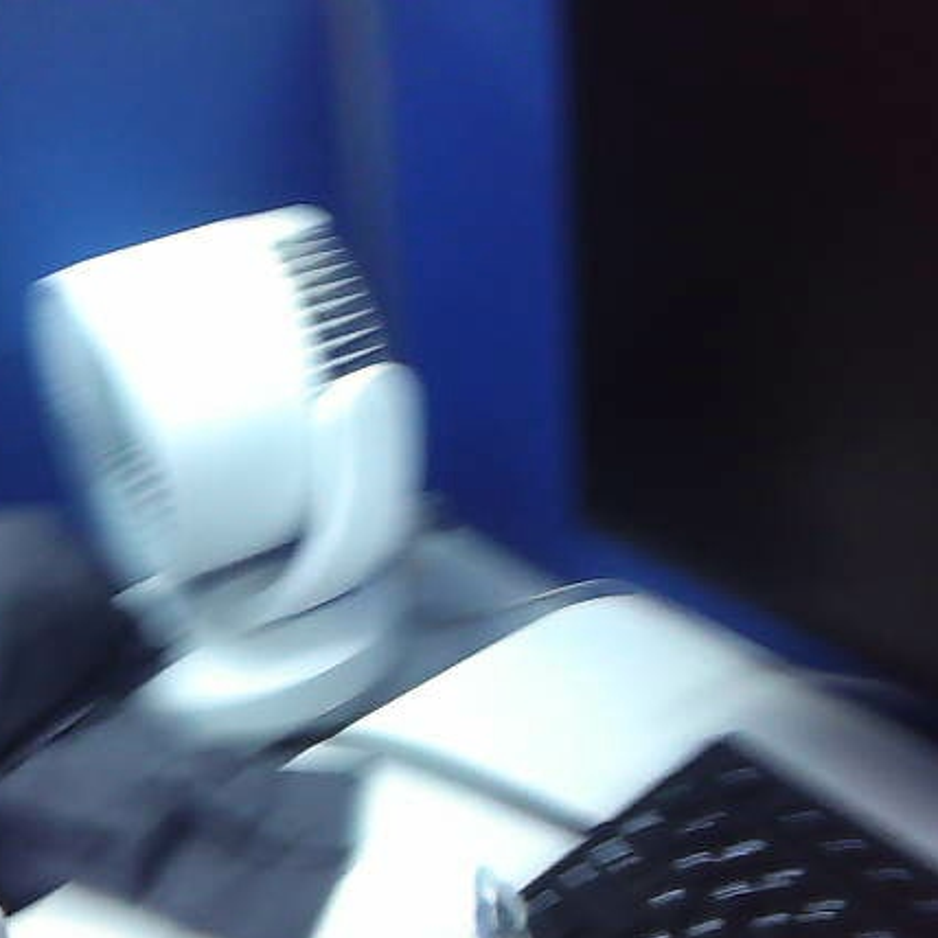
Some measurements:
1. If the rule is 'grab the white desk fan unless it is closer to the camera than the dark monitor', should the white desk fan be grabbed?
yes
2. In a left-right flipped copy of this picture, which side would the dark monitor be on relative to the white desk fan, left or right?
left
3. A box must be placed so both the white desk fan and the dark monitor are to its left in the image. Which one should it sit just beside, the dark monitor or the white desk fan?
the dark monitor
